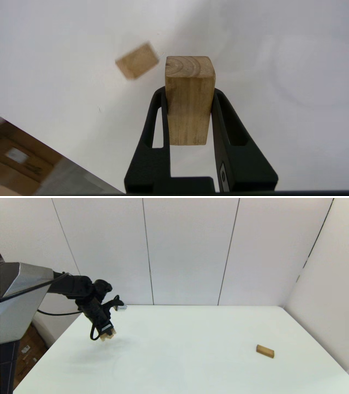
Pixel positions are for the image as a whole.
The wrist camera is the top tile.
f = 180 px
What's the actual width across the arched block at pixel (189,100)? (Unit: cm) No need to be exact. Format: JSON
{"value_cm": 3}

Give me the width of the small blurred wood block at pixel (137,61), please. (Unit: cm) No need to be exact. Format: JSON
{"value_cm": 3}

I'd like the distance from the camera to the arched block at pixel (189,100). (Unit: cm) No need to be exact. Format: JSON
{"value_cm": 11}

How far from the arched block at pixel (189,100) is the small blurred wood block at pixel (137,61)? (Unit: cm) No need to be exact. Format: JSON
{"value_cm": 11}

